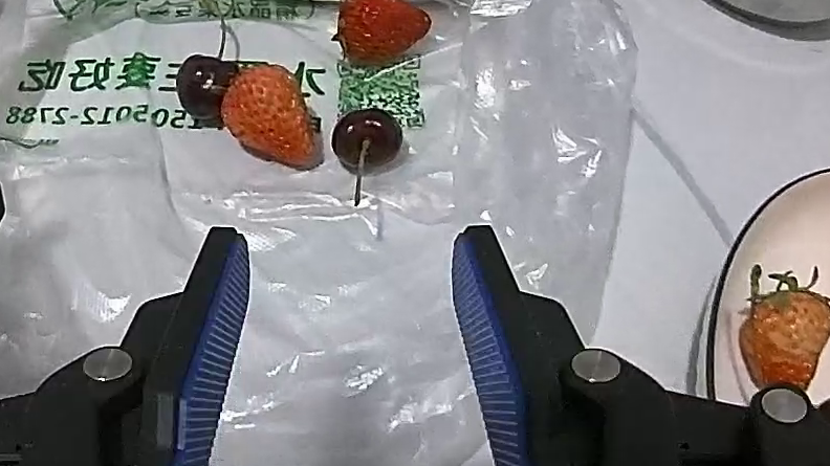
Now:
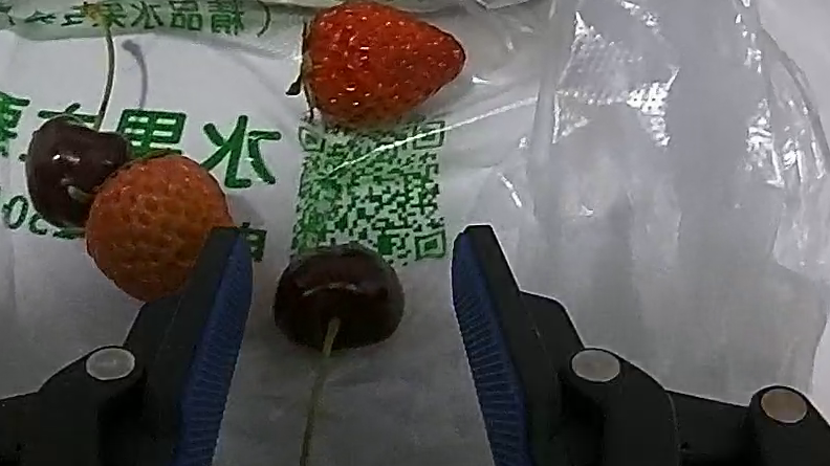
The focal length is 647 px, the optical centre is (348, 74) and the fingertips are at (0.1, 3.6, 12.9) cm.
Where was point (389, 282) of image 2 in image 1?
[396, 127]
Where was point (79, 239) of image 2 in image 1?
[212, 122]
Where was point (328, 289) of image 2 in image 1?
[363, 124]
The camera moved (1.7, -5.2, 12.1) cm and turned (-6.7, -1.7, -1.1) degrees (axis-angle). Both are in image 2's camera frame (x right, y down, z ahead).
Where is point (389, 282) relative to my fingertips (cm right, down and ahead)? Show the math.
Match in image 1: (396, 127)
Lens distortion: small
Corrected for the turn = (396, 127) rotated by (6.7, 1.7, 1.1) degrees = (415, 52)
Parallax in y = 52 − 282 = -230 px
Pixels from centre = 52 − 74 = -22 px
Depth = (focal length × move down − pixels from centre × move ahead) ÷ parallax = (647 × (-5.2) − (-22) × 12.1) ÷ (-230) = (-3364.4 − (-266.2)) ÷ (-230) = -3098.2 ÷ (-230) = 13.5 cm
Right of the camera ≈ 0.9 cm
Down from the camera ≈ 4.5 cm
Offset = (right, down, depth) − fingertips = (0.9, 4.5, 13.5) − (0.1, 3.6, 12.9) = (0.8, 0.9, 0.6) cm
Between the fingers? yes
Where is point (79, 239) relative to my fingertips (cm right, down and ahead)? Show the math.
Match in image 1: (212, 122)
Lens distortion: large, but it has little effect on this depth
Corrected for the turn = (212, 122) rotated by (6.7, 1.7, 1.1) degrees = (232, 44)
Parallax in y = 44 − 239 = -195 px
Pixels from centre = 44 − 74 = -30 px
Depth = (focal length × move down − pixels from centre × move ahead) ÷ parallax = (647 × (-5.2) − (-30) × 12.1) ÷ (-195) = (-3364.4 − (-363)) ÷ (-195) = -3001.4 ÷ (-195) = 15.4 cm
Right of the camera ≈ -7.0 cm
Down from the camera ≈ 4.3 cm
Offset = (right, down, depth) − fingertips = (-7.0, 4.3, 15.4) − (0.1, 3.6, 12.9) = (-7.1, 0.7, 2.5) cm
Between the fingers? no
